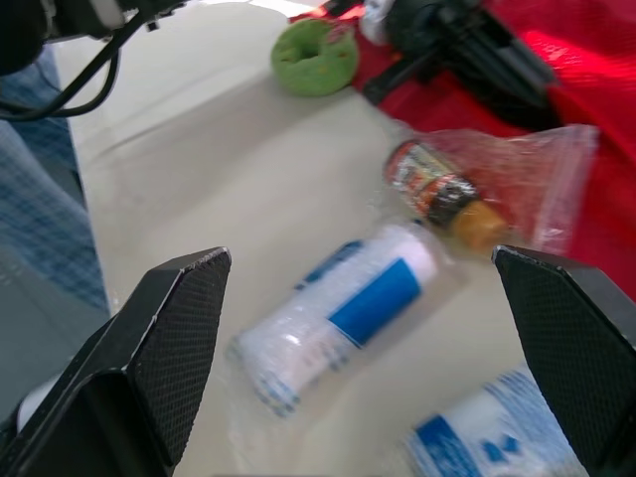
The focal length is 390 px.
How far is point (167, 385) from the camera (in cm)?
6.4
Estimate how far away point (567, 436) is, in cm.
7.1
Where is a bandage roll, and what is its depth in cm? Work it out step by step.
Position in the image: (344, 314)
Edges: (252, 385), (422, 228)
Apparent size = √((422 - 252)² + (385 - 228)²) = 231 px
Actual size ≈ 10.5 cm
Depth = focal length × actual size / apparent size = 390 × 10.5 / 231 = 17.7 cm
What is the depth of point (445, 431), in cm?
13.4
